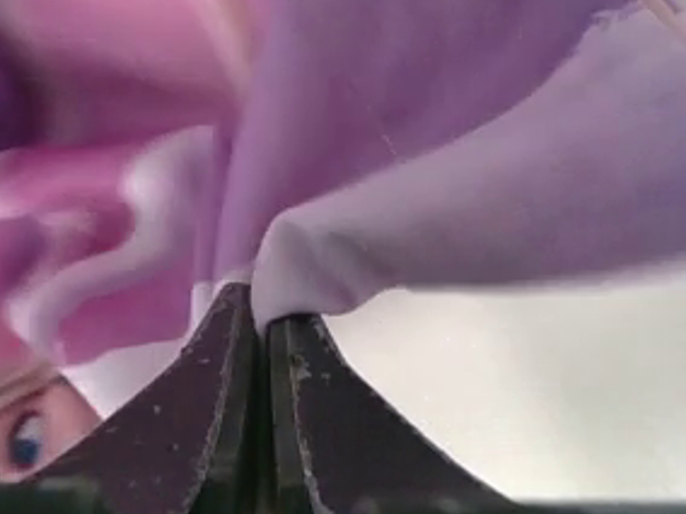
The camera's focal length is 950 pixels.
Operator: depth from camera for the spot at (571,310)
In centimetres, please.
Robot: Approximately 20.9 cm.
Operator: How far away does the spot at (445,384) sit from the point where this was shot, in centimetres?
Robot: Approximately 24.8 cm.
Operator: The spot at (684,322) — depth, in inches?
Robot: Approximately 7.7 in.
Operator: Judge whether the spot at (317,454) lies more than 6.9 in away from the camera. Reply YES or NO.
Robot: NO.
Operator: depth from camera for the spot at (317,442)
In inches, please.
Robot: Approximately 3.4 in.
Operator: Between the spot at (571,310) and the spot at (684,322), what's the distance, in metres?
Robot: Approximately 0.024 m.
